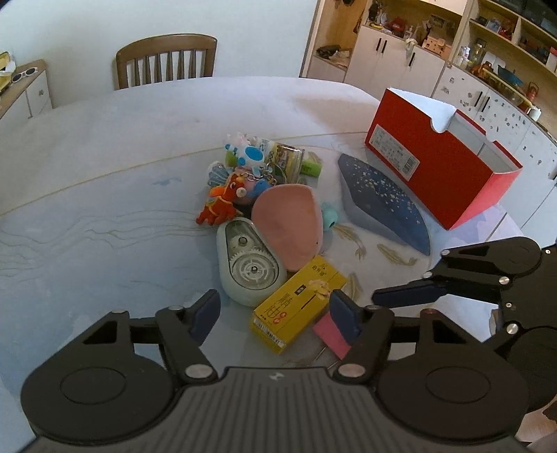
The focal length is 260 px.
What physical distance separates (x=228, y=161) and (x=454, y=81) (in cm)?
212.4

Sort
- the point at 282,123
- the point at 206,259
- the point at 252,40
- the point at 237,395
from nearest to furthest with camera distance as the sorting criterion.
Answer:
the point at 237,395 < the point at 206,259 < the point at 282,123 < the point at 252,40

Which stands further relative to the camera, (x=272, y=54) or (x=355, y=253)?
(x=272, y=54)

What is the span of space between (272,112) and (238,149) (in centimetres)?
22.2

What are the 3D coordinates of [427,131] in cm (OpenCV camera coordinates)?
(20.7, -13.8, 29.4)

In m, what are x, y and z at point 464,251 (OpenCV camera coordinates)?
(0.151, 0.015, 0.169)

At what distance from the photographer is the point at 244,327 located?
18.3 cm

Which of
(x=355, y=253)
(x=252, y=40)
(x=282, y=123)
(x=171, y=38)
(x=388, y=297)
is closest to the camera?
(x=388, y=297)

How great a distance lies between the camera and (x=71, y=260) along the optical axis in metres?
0.182

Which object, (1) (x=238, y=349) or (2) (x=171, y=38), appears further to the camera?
(2) (x=171, y=38)

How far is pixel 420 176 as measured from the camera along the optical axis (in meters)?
0.328

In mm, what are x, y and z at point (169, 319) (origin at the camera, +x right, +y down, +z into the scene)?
(-41, 33, 91)

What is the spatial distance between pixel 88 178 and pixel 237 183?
7.56 inches

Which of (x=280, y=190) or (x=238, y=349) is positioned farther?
(x=280, y=190)

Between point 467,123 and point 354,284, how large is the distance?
500 millimetres

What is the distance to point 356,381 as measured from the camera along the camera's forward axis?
0.179 feet

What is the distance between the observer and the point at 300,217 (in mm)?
210

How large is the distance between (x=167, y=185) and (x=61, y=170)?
168 millimetres

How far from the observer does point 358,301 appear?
21.4 centimetres

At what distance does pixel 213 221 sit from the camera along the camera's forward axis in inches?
9.07

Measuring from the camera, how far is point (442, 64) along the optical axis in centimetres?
142.0

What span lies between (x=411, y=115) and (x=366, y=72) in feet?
7.746

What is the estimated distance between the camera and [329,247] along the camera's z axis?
0.249 metres
